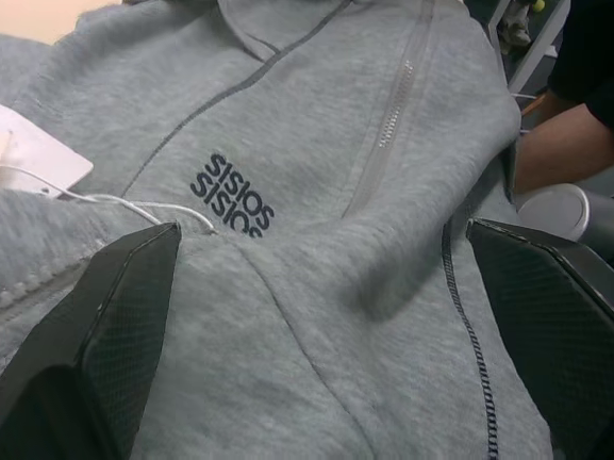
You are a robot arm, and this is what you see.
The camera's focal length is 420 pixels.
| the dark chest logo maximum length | 3.4 centimeters |
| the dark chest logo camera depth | 15.7 centimeters |
